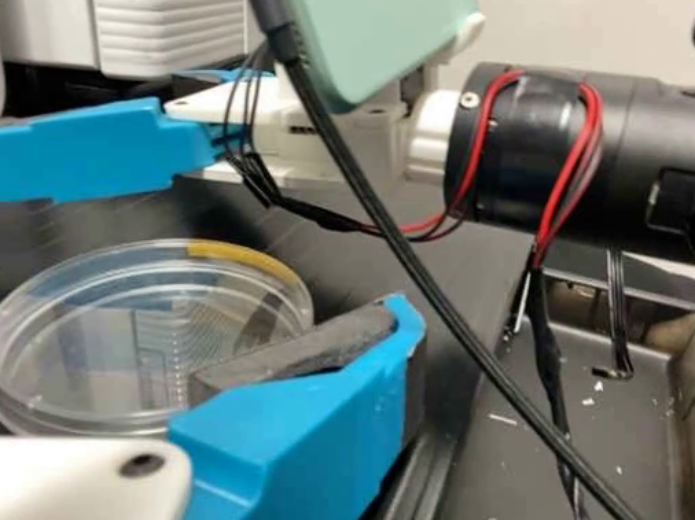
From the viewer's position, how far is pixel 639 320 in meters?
0.487

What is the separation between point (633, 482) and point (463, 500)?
105 millimetres

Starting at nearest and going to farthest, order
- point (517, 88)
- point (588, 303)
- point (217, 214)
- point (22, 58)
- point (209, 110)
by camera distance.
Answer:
point (517, 88) < point (209, 110) < point (217, 214) < point (22, 58) < point (588, 303)

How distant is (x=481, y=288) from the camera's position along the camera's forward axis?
24.4 centimetres

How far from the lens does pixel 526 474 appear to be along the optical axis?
371 millimetres

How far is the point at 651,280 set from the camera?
0.558m

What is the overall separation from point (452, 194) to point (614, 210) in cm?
4.8

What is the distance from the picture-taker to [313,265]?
0.845ft

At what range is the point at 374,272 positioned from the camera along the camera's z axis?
257mm

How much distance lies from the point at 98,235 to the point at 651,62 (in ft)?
1.519

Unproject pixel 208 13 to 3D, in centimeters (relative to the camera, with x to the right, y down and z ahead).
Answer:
(-8.8, -15.6, 38.8)

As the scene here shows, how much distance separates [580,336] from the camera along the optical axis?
1.636 feet

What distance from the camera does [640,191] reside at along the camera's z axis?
17.2 cm

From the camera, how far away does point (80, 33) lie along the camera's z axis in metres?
0.351

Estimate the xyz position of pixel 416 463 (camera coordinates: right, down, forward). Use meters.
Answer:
(0.018, 0.053, 0.163)

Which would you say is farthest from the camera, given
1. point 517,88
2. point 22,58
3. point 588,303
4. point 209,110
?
point 588,303

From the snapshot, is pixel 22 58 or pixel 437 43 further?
pixel 22 58

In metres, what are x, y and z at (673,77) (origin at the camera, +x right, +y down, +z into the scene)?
(0.271, -0.152, 0.512)

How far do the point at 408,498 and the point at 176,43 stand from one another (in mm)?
304

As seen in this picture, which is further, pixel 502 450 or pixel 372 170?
pixel 502 450

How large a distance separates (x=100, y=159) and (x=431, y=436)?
0.150 m

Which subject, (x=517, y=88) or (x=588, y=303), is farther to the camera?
(x=588, y=303)

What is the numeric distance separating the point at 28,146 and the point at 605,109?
0.190 m
